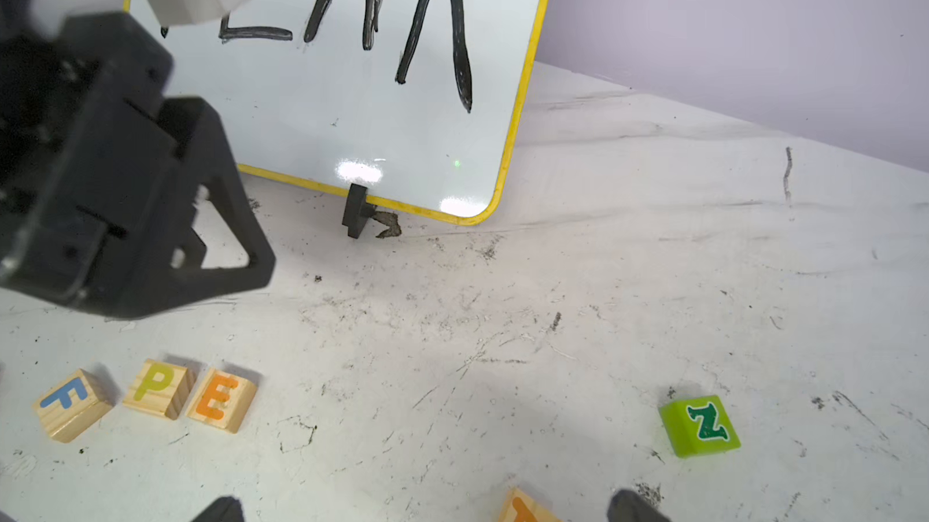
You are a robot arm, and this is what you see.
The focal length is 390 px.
To centre the whiteboard at 325,126 by extending the frame, which side should I extend, left or right?
left
Which image direction, right or left, takes a centred tool toward the whiteboard at 325,126?
left
